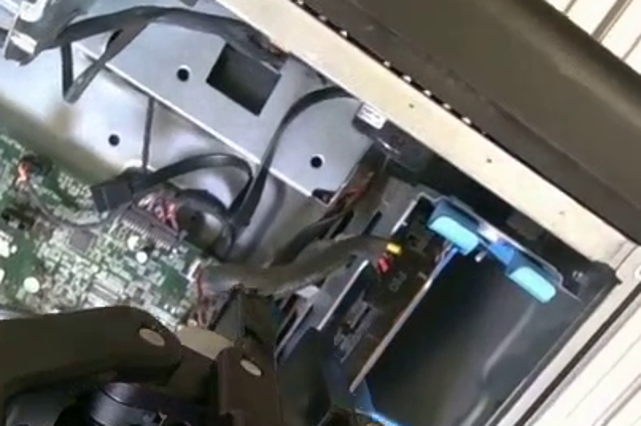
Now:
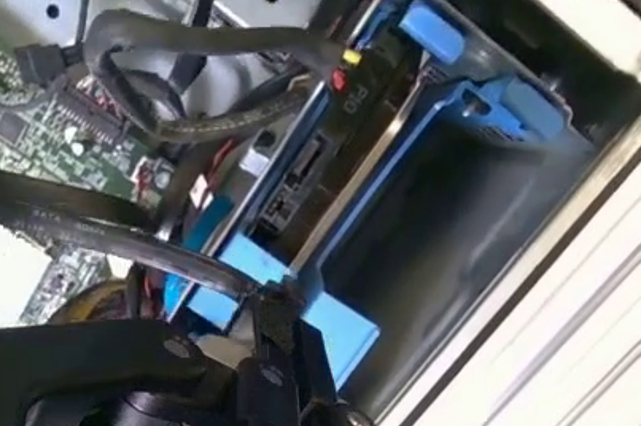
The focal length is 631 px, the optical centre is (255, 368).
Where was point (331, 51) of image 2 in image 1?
[377, 246]
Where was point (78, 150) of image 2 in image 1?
[142, 257]
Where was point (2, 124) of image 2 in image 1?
[74, 237]
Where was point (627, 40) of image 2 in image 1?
[599, 242]
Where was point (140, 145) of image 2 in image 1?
[194, 248]
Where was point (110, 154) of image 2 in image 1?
[167, 257]
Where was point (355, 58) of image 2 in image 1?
[396, 249]
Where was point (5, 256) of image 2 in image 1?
hidden
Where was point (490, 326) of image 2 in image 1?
out of view
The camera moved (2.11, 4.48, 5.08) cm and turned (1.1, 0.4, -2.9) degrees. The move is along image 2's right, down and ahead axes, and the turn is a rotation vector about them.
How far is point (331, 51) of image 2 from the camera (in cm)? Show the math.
Match in image 1: (377, 246)
Lens distortion: small
With the camera's turn undone = (377, 246) rotated by (-1.1, -0.4, 2.9) degrees = (378, 265)
Disparity in y = 265 − 51 = 214 px
Pixels from centre = 265 − 368 = -103 px
Depth = (focal length × move down − pixels from centre × move ahead) / disparity = (631 × 4.48 − (-103) × 5.08) / 214 = (2826.88 − (-523.24)) / 214 = 3350.12 / 214 = 15.7 cm
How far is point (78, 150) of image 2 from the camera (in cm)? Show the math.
Match in image 1: (142, 257)
Lens distortion: small
With the camera's turn undone = (142, 257) rotated by (-1.1, -0.4, 2.9) degrees = (143, 264)
Disparity in y = 264 − 150 = 114 px
Pixels from centre = 264 − 368 = -104 px
Depth = (focal length × move down − pixels from centre × move ahead) / disparity = (631 × 4.48 − (-104) × 5.08) / 114 = (2826.88 − (-528.32)) / 114 = 3355.2 / 114 = 29.4 cm
